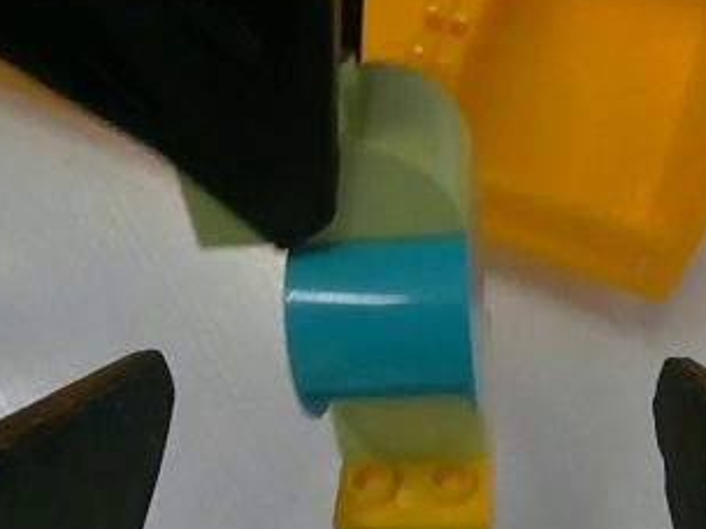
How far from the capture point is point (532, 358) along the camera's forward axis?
14.96 inches

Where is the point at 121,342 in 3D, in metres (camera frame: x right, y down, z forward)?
(-0.094, 0.032, 0.384)

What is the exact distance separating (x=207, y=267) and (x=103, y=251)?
0.145 ft

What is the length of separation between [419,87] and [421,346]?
0.05 m

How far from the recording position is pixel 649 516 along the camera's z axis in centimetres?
36.1

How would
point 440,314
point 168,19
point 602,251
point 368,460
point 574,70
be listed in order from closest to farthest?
point 168,19 < point 440,314 < point 368,460 < point 602,251 < point 574,70

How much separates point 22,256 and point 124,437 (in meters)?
0.28

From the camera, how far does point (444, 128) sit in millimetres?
158

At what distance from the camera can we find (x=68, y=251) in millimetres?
395

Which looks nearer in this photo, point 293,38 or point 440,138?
point 293,38

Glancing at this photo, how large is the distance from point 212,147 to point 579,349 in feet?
0.91

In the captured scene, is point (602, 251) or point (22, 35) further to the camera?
point (602, 251)

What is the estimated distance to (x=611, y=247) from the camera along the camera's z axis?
1.152 ft

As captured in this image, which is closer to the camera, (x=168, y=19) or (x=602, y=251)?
(x=168, y=19)

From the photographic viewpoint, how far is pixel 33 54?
12.7 centimetres

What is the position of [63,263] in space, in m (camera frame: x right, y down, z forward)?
(-0.120, -0.001, 0.394)

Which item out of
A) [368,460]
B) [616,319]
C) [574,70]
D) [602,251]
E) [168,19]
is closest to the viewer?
[168,19]

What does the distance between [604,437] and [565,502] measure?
0.03 metres

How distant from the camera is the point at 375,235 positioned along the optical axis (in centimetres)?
15.2

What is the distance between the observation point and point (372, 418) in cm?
17.1

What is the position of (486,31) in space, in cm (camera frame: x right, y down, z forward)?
(5.6, -9.8, 37.8)

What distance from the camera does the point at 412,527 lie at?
18.0 cm

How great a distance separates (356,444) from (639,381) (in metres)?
0.23
